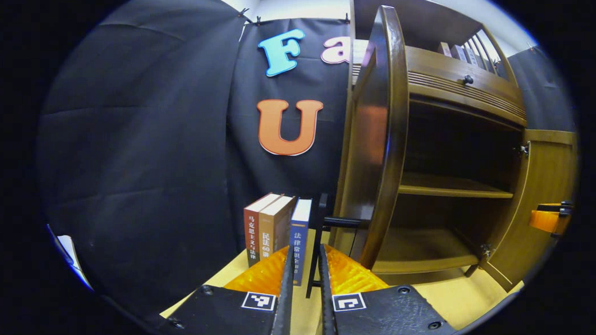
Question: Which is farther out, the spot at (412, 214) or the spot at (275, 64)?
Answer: Of the spot at (412, 214) and the spot at (275, 64), the more distant from the viewpoint is the spot at (275, 64).

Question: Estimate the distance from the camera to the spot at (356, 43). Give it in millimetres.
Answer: The spot at (356, 43) lies at roughly 303 millimetres from the camera.

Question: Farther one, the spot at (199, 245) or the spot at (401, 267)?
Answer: In terms of distance to the camera, between the spot at (199, 245) and the spot at (401, 267) the larger belongs to the spot at (199, 245).

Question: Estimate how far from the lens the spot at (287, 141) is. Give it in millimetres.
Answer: Measured from the camera, the spot at (287, 141) is 846 millimetres away.

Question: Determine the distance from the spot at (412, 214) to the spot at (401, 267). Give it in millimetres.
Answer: The straight-line distance between the spot at (412, 214) and the spot at (401, 267) is 340 millimetres.

